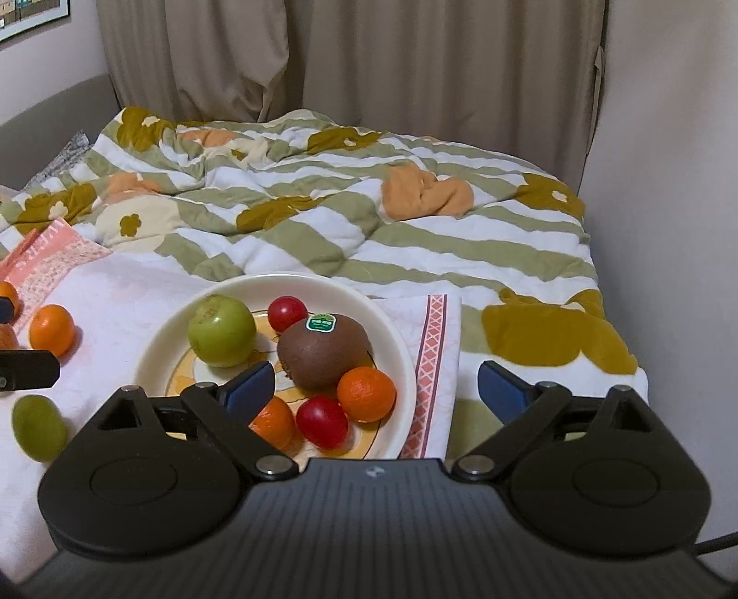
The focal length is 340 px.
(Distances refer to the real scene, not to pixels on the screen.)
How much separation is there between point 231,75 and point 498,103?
1.040m

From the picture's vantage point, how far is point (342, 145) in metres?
1.044

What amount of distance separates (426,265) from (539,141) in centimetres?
88.7

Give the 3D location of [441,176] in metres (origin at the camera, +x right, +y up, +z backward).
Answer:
(0.186, 0.292, -0.899)

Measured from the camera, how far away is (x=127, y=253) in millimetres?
644

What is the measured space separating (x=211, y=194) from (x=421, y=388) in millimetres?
785

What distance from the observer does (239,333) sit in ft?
0.723

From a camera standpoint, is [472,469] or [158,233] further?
[158,233]

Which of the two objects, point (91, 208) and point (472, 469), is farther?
point (91, 208)

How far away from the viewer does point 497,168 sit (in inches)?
36.71

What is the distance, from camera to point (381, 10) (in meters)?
0.928

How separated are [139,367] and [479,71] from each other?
4.131ft

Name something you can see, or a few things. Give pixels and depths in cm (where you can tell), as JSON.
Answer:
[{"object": "blurred green grape", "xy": [39, 426]}, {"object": "plate", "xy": [401, 364], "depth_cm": 22.0}, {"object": "quilt", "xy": [415, 240], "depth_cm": 69.4}]

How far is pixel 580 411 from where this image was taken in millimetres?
76

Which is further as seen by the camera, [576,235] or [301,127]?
[301,127]

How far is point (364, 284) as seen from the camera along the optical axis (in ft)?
1.909

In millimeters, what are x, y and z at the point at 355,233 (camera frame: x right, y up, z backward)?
(-35, 98, -671)

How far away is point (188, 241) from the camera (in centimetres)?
66.2
